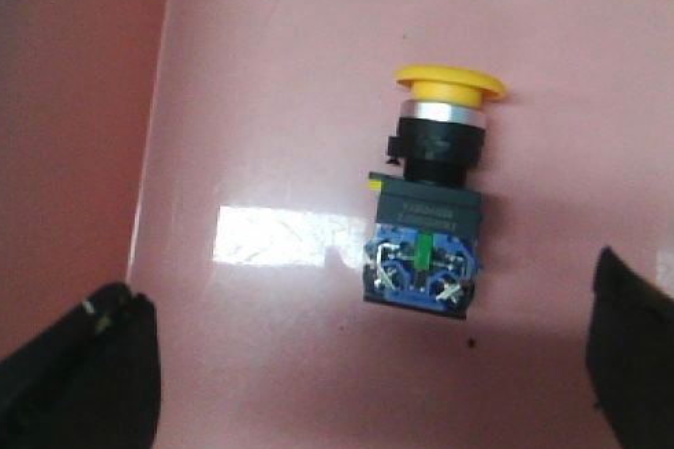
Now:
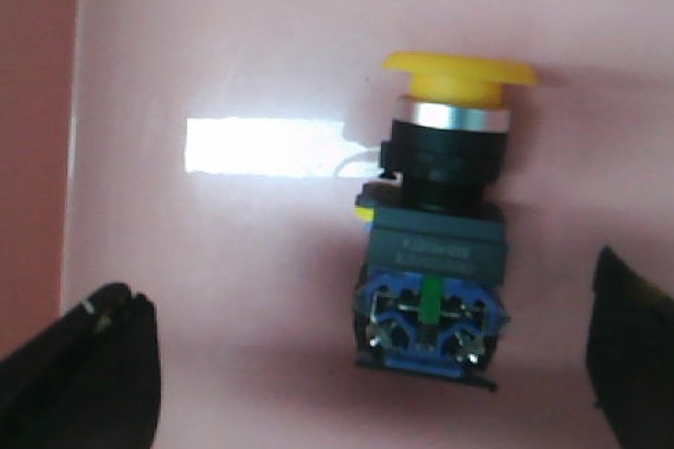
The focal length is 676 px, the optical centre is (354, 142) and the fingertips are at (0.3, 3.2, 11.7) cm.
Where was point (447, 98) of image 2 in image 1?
[440, 98]
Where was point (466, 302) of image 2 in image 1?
[450, 253]
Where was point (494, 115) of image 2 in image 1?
[474, 114]
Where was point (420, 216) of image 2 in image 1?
[417, 187]
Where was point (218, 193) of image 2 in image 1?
[260, 182]
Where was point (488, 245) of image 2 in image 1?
[467, 209]
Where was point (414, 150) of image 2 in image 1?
[415, 137]
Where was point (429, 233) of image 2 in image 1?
[423, 199]
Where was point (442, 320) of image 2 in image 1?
[431, 267]
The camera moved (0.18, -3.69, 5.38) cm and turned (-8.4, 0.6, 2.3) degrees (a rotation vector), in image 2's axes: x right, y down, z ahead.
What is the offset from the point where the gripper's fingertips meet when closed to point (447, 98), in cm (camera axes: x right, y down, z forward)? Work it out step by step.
Same point in image 1: (440, 98)
Lens distortion: small
Corrected for the turn = (440, 98) rotated by (8.4, -0.6, -2.3) degrees = (431, -6)
Parallax in y = -6 - 98 = -104 px
Pixels from centre = -6 - 142 = -148 px
Depth = (focal length × move down - pixels from centre × move ahead) / parallax = (676 × (-3.69) - (-148) × 5.38) / (-104) = (-2494.44 - (-796.24)) / (-104) = -1698.2 / (-104) = 16.3 cm
Right of the camera = (x - centre x) × depth / focal length = (447 - 354) × 16.3 / 676 = 2.2 cm
Down from the camera = (y - centre y) × depth / focal length = (98 - 142) × 16.3 / 676 = -1.1 cm
From the fingertips = (right, down, depth) - fingertips = (2.2, -1.1, 16.3) - (0.3, 3.2, 11.7) = (1.9, -4.3, 4.6) cm
If I closed now, would that point be between the fingertips? no
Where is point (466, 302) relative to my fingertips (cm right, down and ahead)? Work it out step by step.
Same point in image 1: (450, 253)
Lens distortion: small
Corrected for the turn = (450, 253) rotated by (8.4, -0.6, -2.3) degrees = (444, 149)
Parallax in y = 149 - 302 = -153 px
Pixels from centre = 149 - 142 = 7 px
Depth = (focal length × move down - pixels from centre × move ahead) / parallax = (676 × (-3.69) - 7 × 5.38) / (-153) = (-2494.44 - 37.66) / (-153) = -2532.1 / (-153) = 16.5 cm
Right of the camera = (x - centre x) × depth / focal length = (466 - 354) × 16.5 / 676 = 2.7 cm
Down from the camera = (y - centre y) × depth / focal length = (302 - 142) × 16.5 / 676 = 3.9 cm
From the fingertips = (right, down, depth) - fingertips = (2.7, 3.9, 16.5) - (0.3, 3.2, 11.7) = (2.4, 0.7, 4.8) cm
If I closed now, would that point be between the fingertips? no
